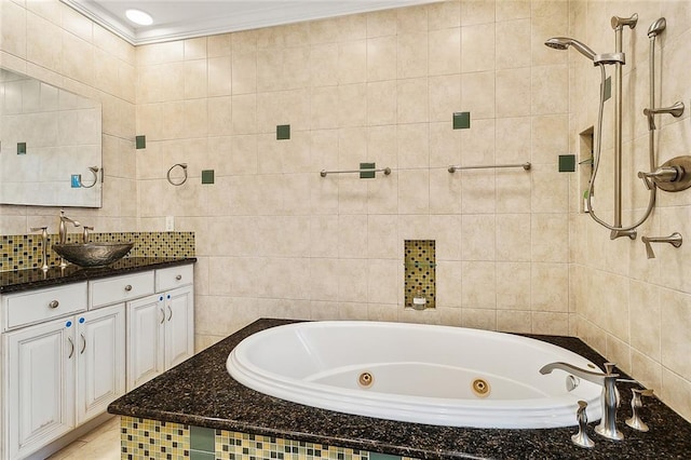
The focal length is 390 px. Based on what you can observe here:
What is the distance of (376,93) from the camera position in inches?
99.9

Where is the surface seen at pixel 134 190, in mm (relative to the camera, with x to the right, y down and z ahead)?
(-1615, -302, 3010)

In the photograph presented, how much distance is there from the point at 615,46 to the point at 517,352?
145 centimetres

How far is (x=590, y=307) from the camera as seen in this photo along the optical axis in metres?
2.04

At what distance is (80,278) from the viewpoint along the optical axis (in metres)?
2.03

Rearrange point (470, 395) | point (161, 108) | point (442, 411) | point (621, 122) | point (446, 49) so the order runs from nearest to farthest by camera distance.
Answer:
point (442, 411), point (621, 122), point (470, 395), point (446, 49), point (161, 108)

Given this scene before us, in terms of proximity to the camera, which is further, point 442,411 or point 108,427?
point 108,427

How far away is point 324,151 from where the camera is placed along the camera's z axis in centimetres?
263

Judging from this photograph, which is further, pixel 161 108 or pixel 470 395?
pixel 161 108

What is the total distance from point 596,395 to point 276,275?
1.94m

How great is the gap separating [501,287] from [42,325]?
243 cm

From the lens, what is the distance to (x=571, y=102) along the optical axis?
7.41 ft

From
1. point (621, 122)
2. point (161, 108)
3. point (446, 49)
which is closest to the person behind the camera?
point (621, 122)

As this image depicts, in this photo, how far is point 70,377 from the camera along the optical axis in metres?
2.00

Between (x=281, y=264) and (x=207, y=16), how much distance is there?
5.95 ft

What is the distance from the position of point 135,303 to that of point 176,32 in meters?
1.96

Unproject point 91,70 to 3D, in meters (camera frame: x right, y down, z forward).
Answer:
(-1.73, -1.08, 2.68)

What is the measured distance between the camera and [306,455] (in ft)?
3.89

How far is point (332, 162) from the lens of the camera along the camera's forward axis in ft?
8.59

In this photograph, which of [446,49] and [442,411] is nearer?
[442,411]

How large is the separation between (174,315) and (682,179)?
9.12 feet

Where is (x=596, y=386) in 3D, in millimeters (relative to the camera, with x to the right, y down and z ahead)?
(899, 559, 1408)

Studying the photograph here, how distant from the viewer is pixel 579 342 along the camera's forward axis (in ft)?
6.84
